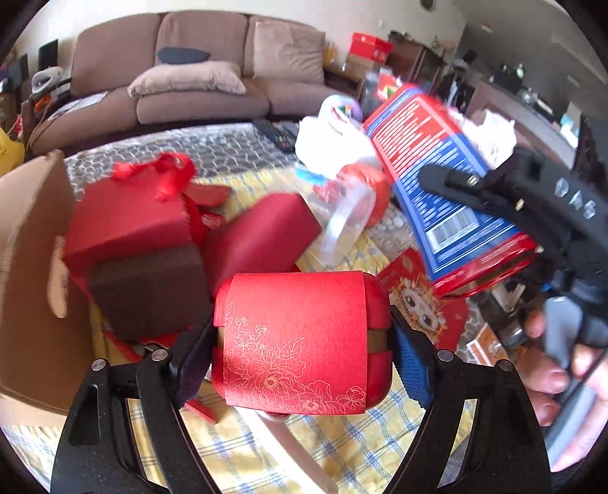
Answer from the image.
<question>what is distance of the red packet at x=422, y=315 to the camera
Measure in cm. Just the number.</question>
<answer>26.5</answer>
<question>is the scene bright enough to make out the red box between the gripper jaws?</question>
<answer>Yes, it's well lit and the floral print on the box is readable.</answer>
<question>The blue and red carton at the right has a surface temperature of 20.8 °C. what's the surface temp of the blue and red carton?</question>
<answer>20.8 °C</answer>
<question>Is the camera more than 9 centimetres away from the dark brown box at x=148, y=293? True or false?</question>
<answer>true</answer>
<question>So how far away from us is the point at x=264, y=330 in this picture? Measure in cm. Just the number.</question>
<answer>8.6</answer>
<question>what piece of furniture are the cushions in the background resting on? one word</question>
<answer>Sofa</answer>
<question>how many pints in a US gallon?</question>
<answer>8 pints</answer>
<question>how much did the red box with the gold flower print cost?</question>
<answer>Can't tell, the photo doesn't show what was paid for it.</answer>
